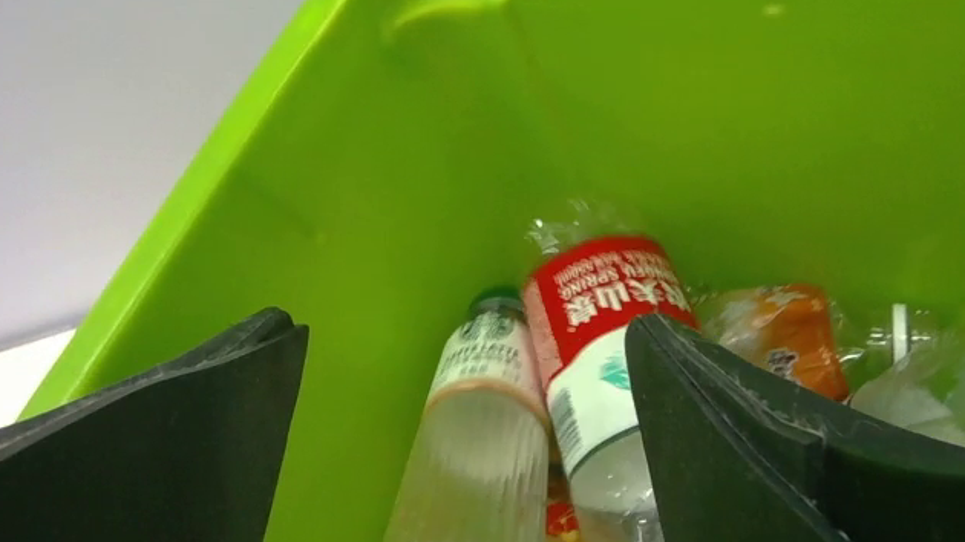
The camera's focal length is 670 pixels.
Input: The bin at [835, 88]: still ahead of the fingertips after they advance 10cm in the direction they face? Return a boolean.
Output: false
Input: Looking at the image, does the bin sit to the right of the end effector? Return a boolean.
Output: true
